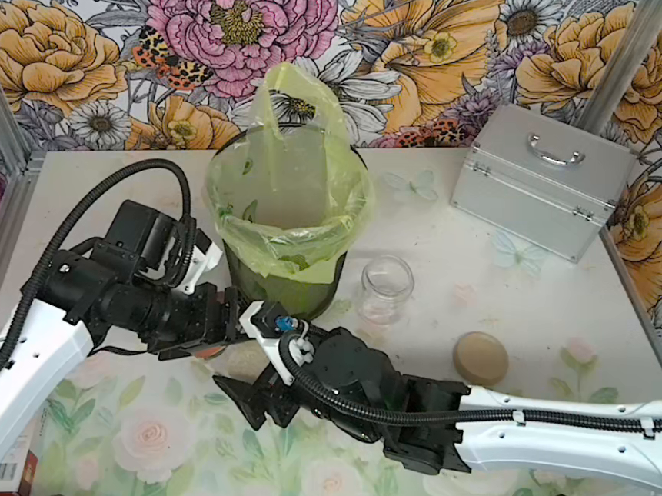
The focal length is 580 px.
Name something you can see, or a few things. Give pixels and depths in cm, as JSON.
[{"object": "yellow-green plastic bin bag", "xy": [291, 192], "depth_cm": 98.7}]
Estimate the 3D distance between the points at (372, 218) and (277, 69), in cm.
26.2
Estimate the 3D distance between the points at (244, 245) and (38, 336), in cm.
33.6
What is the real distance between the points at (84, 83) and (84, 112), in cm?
7.3
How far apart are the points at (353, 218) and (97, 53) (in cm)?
61.2
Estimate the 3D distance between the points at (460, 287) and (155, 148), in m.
0.689
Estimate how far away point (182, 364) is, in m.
0.938
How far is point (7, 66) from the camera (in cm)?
111.0
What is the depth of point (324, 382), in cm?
55.2
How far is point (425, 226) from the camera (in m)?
1.129
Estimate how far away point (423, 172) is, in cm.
122.1
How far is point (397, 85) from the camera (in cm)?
115.2
